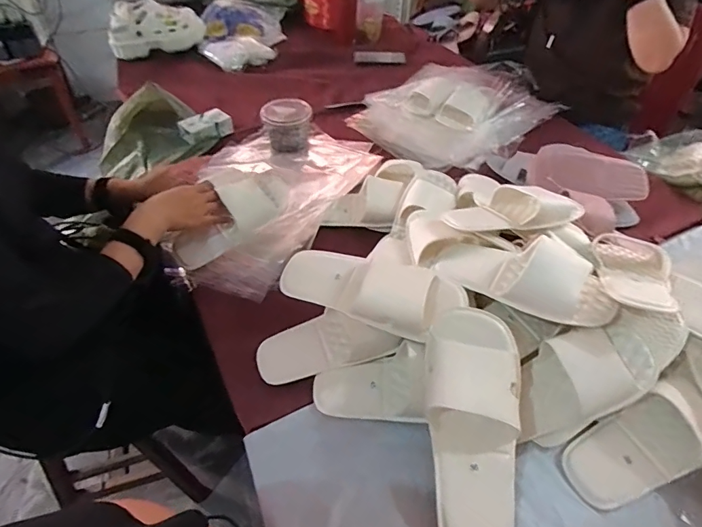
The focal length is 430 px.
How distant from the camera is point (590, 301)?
1.857ft

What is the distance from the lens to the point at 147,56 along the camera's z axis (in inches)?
50.35

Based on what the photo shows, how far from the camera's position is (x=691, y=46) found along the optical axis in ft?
4.04

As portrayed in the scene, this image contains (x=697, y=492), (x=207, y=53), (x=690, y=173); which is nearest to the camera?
(x=697, y=492)

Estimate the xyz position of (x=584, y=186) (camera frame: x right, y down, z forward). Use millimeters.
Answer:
(440, -145, 818)

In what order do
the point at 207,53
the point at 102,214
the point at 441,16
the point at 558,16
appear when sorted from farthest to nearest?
the point at 441,16, the point at 207,53, the point at 558,16, the point at 102,214

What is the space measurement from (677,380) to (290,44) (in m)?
1.34

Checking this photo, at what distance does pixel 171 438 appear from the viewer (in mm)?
1164

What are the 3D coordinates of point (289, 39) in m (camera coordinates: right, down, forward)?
(-0.203, -0.742, 1.437)

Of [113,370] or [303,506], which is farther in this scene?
[113,370]

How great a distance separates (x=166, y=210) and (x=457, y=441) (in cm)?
53.4

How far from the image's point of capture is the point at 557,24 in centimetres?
117.8

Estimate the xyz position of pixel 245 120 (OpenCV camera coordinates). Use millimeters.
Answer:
(-272, -368, 1119)

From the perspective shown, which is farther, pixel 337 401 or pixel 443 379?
pixel 337 401

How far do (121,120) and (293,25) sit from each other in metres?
0.85

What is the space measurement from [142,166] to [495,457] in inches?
36.44

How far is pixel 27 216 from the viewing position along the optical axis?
28.52 inches

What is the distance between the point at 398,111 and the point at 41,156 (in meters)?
1.80

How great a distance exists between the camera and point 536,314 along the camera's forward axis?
0.57m

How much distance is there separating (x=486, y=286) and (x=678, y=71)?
1.18 metres

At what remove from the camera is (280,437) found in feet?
1.87

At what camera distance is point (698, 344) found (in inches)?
22.66

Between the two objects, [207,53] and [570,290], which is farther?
[207,53]
